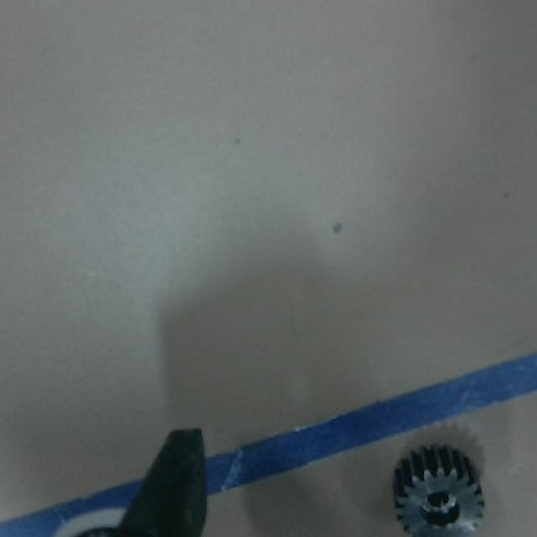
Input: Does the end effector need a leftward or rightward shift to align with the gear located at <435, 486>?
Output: Right, no doubt.
